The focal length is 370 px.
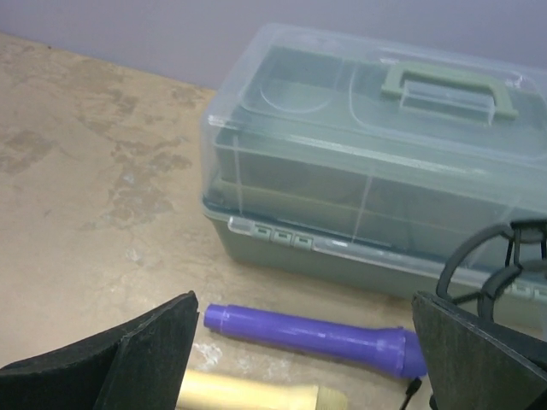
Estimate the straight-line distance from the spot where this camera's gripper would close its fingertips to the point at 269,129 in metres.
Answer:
0.182

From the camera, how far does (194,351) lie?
1.298 ft

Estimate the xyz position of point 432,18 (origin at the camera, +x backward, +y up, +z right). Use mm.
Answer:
(-459, 241, 205)

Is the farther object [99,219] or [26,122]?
[26,122]

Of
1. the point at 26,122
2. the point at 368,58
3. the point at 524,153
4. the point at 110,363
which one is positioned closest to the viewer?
the point at 110,363

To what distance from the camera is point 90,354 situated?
0.083m

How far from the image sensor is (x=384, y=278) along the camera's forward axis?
38.5 centimetres

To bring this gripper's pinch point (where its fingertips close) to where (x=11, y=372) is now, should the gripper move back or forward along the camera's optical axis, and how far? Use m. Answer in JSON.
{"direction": "back", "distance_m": 0.082}

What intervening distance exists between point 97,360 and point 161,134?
1.869 ft

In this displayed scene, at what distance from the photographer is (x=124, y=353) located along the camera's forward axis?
0.089m

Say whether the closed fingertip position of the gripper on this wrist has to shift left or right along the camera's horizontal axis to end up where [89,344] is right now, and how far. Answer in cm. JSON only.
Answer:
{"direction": "left", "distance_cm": 5.6}

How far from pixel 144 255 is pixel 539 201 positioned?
41.9cm

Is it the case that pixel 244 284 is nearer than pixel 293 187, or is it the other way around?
pixel 293 187

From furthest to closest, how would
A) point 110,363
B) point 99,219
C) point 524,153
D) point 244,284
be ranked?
point 99,219, point 244,284, point 524,153, point 110,363

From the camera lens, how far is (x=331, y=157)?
0.959ft

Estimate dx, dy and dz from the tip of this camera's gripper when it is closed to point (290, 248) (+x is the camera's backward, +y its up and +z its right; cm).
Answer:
(-23.7, -0.7, 0.6)

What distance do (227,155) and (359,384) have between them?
26.2 centimetres

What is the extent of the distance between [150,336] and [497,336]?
89 mm

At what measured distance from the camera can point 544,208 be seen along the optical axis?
0.262 meters

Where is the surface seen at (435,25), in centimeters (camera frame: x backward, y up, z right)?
(-46.4, 23.5, 21.1)

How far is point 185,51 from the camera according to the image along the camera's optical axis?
2.172 ft

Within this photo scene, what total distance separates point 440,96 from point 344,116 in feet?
0.311

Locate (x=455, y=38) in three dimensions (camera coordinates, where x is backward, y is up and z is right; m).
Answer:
(-0.464, 0.218, 0.238)

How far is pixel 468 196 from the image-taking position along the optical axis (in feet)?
0.900

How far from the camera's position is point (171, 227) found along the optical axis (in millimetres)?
496

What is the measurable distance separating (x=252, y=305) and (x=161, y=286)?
0.359ft

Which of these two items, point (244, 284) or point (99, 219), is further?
point (99, 219)
